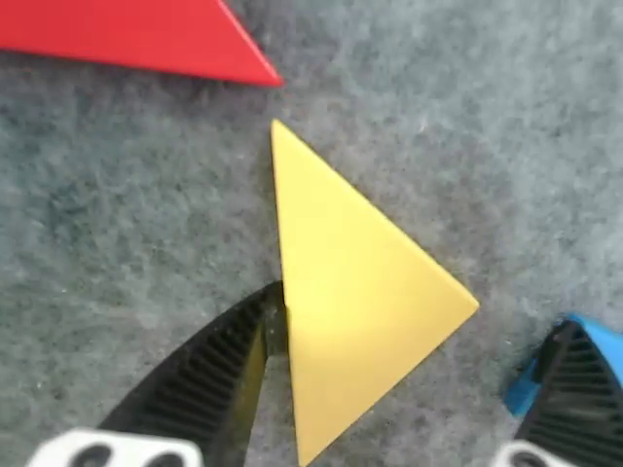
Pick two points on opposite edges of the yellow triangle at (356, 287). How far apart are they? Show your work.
True size ≈ 4.3 cm
Edges: (284, 293), (454, 279)
Size in the image = √((454 − 284)² + (293 − 279)²) = 171 px
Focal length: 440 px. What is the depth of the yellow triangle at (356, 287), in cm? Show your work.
Distance from the camera = focal length × true size / size in the image = 440 × 4.3 / 171 = 11.1 cm
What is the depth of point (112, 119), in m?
0.100
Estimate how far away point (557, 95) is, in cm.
10.7
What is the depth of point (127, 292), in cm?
11.5
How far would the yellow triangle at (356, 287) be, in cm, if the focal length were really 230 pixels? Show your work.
Distance from the camera = focal length × true size / size in the image = 230 × 4.3 / 171 = 5.8 cm
